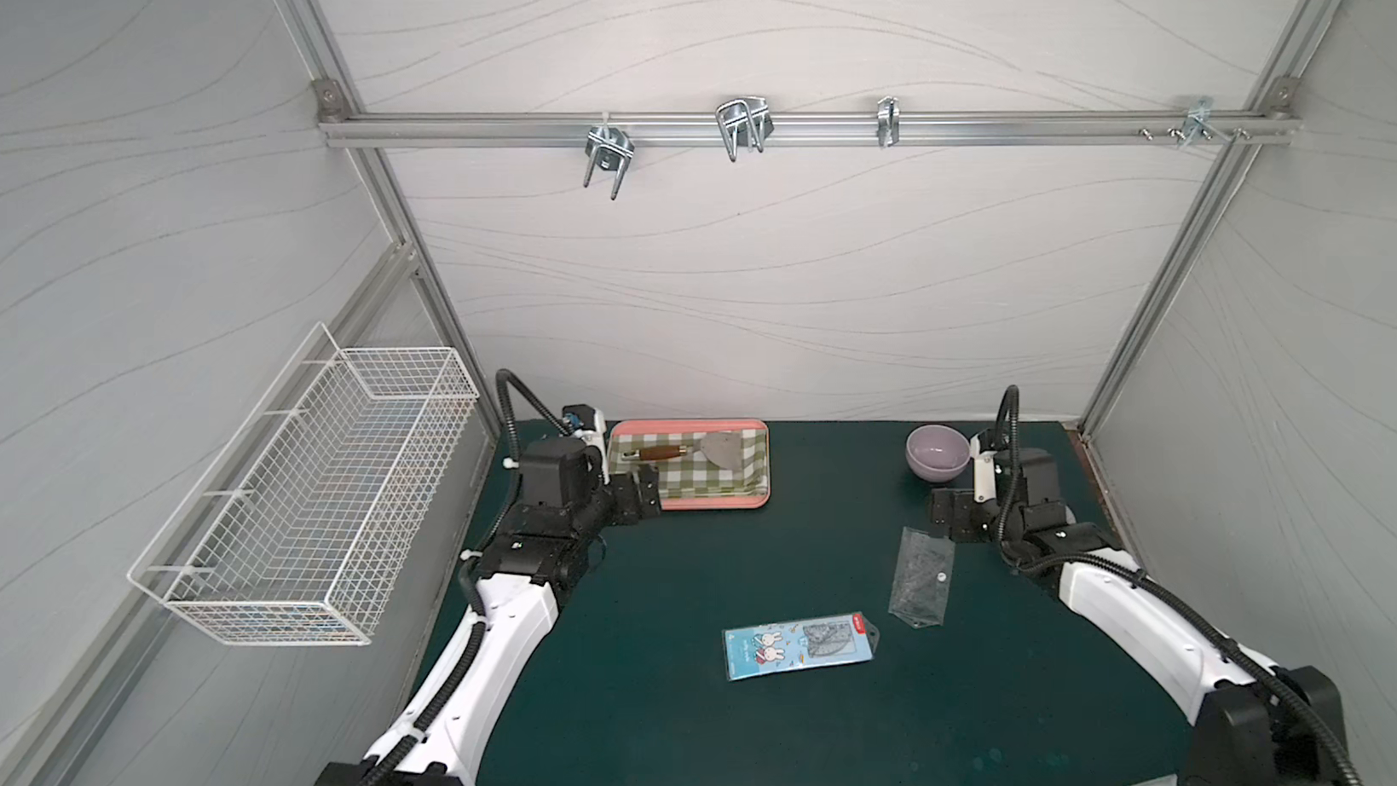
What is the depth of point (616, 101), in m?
0.812
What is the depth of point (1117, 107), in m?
0.825
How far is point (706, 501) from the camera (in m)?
1.112
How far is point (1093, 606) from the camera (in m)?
0.581
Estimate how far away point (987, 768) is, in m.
0.835
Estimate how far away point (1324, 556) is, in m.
0.752
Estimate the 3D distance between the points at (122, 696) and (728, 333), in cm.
87.5
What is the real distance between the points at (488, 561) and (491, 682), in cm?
12.7
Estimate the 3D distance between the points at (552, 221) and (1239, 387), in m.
1.026
